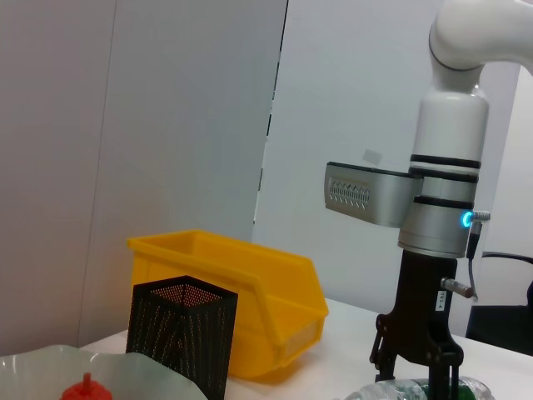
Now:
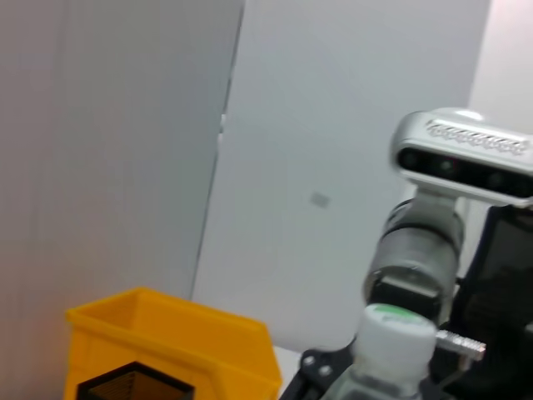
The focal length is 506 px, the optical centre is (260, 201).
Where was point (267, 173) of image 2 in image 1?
[319, 132]
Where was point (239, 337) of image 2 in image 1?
[286, 271]
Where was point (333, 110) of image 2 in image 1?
[383, 65]
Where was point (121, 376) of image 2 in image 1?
[173, 286]
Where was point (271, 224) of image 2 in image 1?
[323, 181]
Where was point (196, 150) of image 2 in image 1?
[249, 109]
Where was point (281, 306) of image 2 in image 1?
[335, 261]
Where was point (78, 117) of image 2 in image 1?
[136, 67]
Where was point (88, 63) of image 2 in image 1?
[144, 17]
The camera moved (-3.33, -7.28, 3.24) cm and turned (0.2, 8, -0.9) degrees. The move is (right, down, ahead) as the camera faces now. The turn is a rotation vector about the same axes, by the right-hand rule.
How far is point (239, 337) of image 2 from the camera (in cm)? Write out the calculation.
Match in image 1: (286, 271)
Lens distortion: small
Without the rotation = (286, 271) rotated by (-0.2, -8, 0.9) degrees = (214, 273)
Shift in y = 273 - 337 = -64 px
Pixels from centre = 273 - 201 = 72 px
Depth = (focal length × move down - pixels from centre × move ahead) / shift = (506 × (-7.28) - 72 × 3.24) / (-64) = (-3683.68 - 233.28) / (-64) = -3916.96 / (-64) = 61.2 cm
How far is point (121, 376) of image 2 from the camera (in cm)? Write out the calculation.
Match in image 1: (173, 286)
Lens distortion: small
Without the rotation = (173, 286) rotated by (-0.2, -8, 0.9) degrees = (96, 289)
Shift in y = 289 - 376 = -87 px
Pixels from centre = 289 - 201 = 88 px
Depth = (focal length × move down - pixels from centre × move ahead) / shift = (506 × (-7.28) - 88 × 3.24) / (-87) = (-3683.68 - 285.12) / (-87) = -3968.8 / (-87) = 45.6 cm
